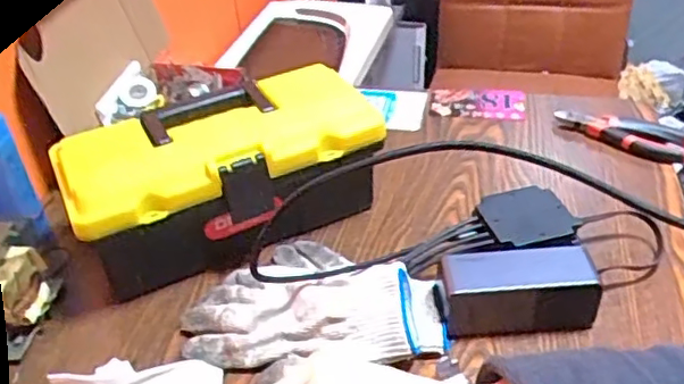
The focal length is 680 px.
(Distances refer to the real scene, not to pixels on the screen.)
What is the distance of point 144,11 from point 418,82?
66.9cm

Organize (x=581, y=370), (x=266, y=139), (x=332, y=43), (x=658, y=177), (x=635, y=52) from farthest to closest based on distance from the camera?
1. (x=635, y=52)
2. (x=332, y=43)
3. (x=658, y=177)
4. (x=266, y=139)
5. (x=581, y=370)

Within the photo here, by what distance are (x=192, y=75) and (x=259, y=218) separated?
1.012 feet

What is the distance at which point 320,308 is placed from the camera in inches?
22.35

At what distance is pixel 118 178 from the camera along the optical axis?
578 millimetres

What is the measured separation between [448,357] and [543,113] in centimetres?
40.0

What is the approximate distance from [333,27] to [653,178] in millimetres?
724

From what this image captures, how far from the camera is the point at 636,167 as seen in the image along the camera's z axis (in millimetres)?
754

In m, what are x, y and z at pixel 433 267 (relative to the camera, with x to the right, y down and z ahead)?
(0.084, 0.070, 0.632)

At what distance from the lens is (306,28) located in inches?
50.81

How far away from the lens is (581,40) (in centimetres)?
141.9

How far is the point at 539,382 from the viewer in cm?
23.6

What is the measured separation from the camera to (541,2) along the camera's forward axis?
1345mm

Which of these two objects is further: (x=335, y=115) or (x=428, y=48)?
(x=428, y=48)

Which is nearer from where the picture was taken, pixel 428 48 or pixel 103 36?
pixel 103 36

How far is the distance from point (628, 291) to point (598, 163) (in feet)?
0.693

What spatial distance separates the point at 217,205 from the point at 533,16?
96.0cm

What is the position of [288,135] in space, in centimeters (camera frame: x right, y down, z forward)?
(-4.9, -5.1, 62.2)

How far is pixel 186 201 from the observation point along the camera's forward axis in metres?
0.588

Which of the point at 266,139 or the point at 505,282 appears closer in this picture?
the point at 505,282

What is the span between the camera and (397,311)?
554 mm

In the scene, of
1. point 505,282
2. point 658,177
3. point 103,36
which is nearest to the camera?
point 505,282

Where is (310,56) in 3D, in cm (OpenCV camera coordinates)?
(-6.2, -26.8, 135.2)
